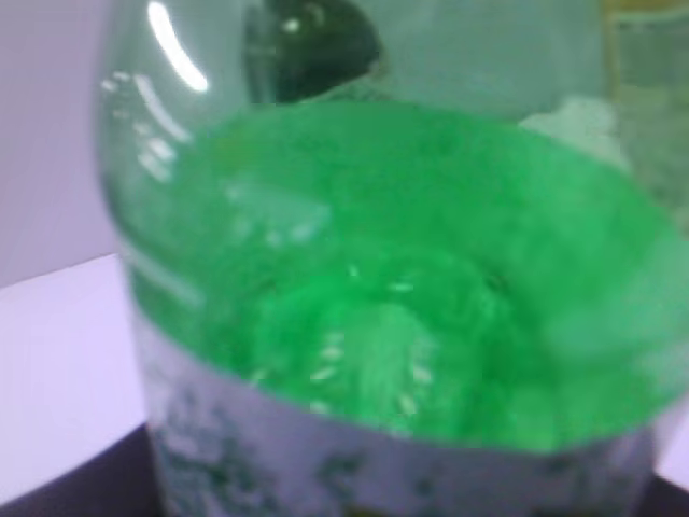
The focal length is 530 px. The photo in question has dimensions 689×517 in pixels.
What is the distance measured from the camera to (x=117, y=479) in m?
0.07

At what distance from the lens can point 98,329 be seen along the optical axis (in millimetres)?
344

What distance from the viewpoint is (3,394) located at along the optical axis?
12.22 inches

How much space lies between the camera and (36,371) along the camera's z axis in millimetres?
323

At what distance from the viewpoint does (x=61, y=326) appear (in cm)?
35.6

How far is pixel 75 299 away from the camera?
0.38m

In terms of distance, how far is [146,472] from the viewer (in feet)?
0.23
